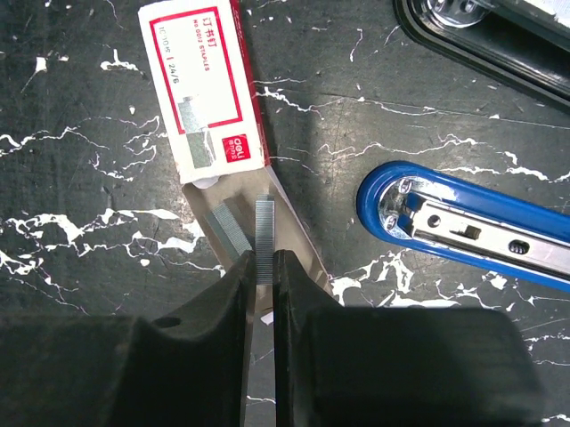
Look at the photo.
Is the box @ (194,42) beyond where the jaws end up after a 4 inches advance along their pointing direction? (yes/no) no
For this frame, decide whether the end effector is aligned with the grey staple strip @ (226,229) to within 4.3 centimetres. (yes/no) yes
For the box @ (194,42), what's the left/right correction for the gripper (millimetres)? left by 26 millimetres
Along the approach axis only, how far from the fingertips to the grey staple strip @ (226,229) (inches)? about 0.5 inches
